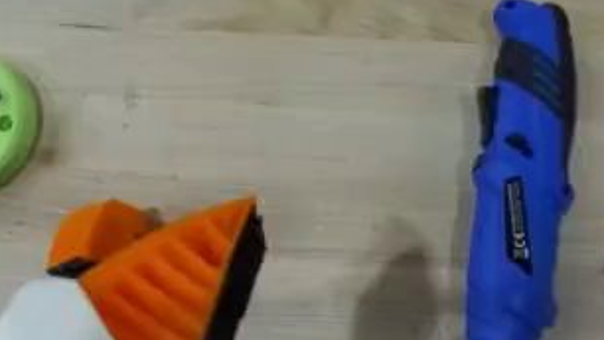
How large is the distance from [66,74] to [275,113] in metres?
0.134

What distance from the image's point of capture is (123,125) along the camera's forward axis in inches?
18.17

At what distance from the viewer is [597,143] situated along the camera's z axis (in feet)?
1.332

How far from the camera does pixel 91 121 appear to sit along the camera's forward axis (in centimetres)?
46.6

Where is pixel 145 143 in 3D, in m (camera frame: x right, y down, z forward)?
(-0.093, -0.016, 0.457)

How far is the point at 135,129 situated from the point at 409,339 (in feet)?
0.681

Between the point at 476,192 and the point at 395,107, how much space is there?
0.261ft

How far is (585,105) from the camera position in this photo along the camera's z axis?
41.2 cm

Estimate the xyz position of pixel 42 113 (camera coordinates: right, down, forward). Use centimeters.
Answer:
(-15.6, -3.5, 47.3)

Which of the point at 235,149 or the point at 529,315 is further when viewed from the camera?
the point at 235,149

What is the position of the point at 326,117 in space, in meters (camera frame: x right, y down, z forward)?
(0.016, -0.032, 0.439)

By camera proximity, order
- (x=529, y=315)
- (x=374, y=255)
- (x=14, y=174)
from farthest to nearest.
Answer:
(x=14, y=174) → (x=374, y=255) → (x=529, y=315)

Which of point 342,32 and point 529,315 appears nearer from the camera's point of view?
point 529,315

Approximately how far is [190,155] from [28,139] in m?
0.095

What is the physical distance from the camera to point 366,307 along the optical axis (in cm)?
41.2

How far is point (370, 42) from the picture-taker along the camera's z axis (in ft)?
1.458

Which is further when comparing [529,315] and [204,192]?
[204,192]

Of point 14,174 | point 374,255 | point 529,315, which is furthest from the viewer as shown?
point 14,174

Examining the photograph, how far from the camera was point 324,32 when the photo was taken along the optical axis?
0.451m

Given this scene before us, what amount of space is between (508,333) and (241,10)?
25.5 cm

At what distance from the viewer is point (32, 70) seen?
0.480 m

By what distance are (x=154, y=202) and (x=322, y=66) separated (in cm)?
12.9

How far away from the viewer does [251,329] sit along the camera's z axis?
0.422 metres
